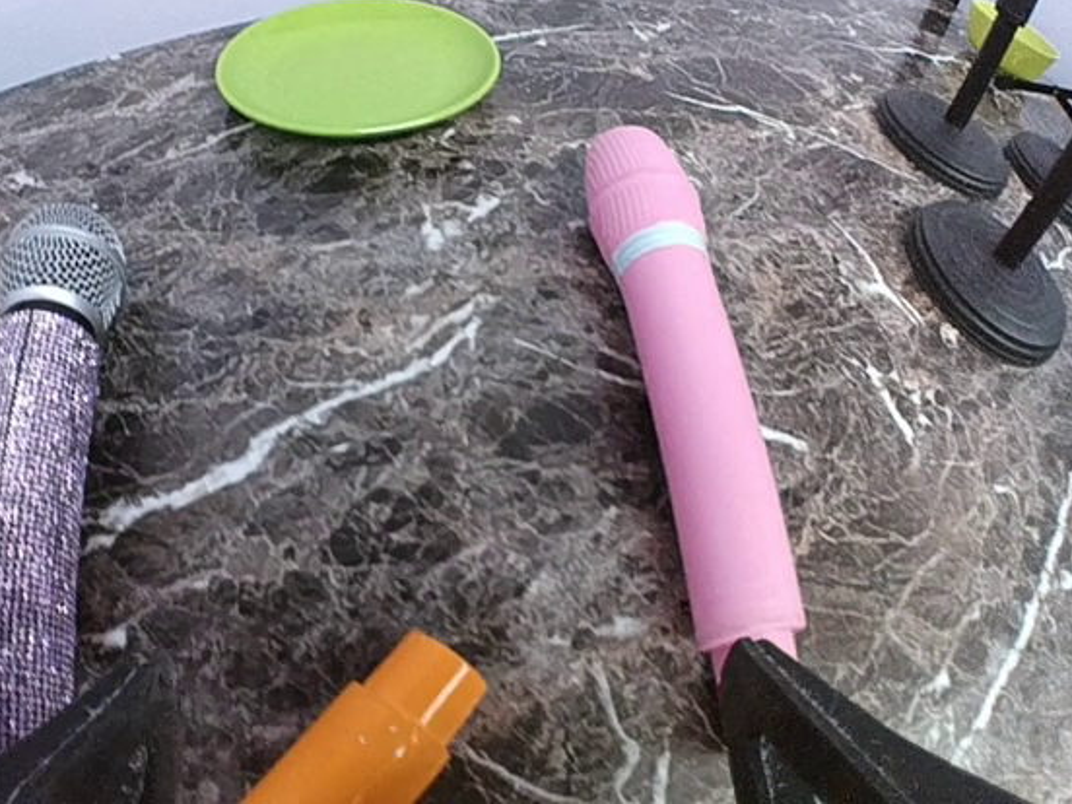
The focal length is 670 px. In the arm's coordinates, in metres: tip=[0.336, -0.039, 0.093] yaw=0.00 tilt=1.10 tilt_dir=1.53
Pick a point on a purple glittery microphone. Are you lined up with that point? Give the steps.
Purple glittery microphone: pixel (8, 676)
Spot straight below the gripper: (436, 731)
Error right in the image ≈ -0.111 m
Error up in the image ≈ 0.001 m
Image right, in the arm's axes = (cos(yaw), sin(yaw)) = (cos(0.00), sin(0.00)) = (1.000, 0.000)
Image up, in the arm's axes = (-sin(yaw), cos(yaw)) = (0.000, 1.000)
Move = error right × image right + error up × image up = -0.111 × (1.000, 0.000) + 0.001 × (0.000, 1.000) = (-0.111, 0.001) m
Goal = tip + move = (0.336, -0.039) + (-0.111, 0.001) = (0.225, -0.038) m
Length of the move = √((-0.111)² + 0.001²) = 0.111 m
Lined up (within 0.02 m)? 0.111 ≥ 0.02, so no
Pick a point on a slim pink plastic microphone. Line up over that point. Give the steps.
Slim pink plastic microphone: pixel (641, 197)
Spot straight below the gripper: (436, 731)
Error right in the image ≈ 0.075 m
Error up in the image ≈ 0.171 m
Image right, in the arm's axes = (cos(yaw), sin(yaw)) = (cos(0.00), sin(0.00)) = (1.000, 0.000)
Image up, in the arm's axes = (-sin(yaw), cos(yaw)) = (0.000, 1.000)
Move = error right × image right + error up × image up = 0.075 × (1.000, 0.000) + 0.171 × (0.000, 1.000) = (0.075, 0.171) m
Goal = tip + move = (0.336, -0.039) + (0.075, 0.171) = (0.411, 0.132) m
Length of the move = √(0.075² + 0.171²) = 0.187 m
Lined up to begin with (within 0.02 m)? 0.187 ≥ 0.02, so no
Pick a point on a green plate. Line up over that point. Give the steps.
Green plate: pixel (369, 67)
Spot straight below the gripper: (436, 731)
Error right in the image ≈ -0.034 m
Error up in the image ≈ 0.315 m
Image right, in the arm's axes = (cos(yaw), sin(yaw)) = (cos(0.00), sin(0.00)) = (1.000, 0.000)
Image up, in the arm's axes = (-sin(yaw), cos(yaw)) = (0.000, 1.000)
Move = error right × image right + error up × image up = -0.034 × (1.000, 0.000) + 0.315 × (0.000, 1.000) = (-0.034, 0.315) m
Goal = tip + move = (0.336, -0.039) + (-0.034, 0.315) = (0.302, 0.276) m
Length of the move = √((-0.034)² + 0.315²) = 0.317 m
Lined up to begin with (within 0.02 m)? 0.317 ≥ 0.02, so no
